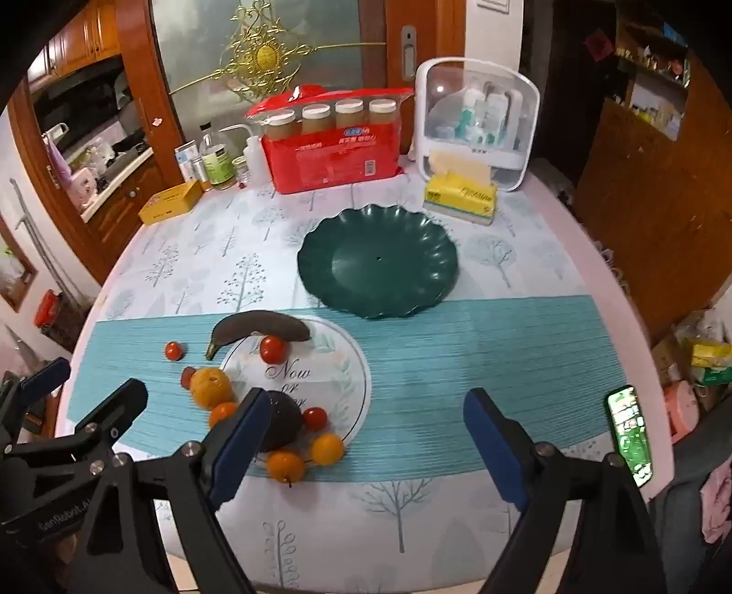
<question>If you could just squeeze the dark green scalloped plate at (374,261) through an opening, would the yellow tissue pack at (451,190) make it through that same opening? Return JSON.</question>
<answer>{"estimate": "yes"}</answer>
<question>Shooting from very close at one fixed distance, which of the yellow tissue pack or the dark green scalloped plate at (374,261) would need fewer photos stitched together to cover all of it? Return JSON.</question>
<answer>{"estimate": "the yellow tissue pack"}</answer>
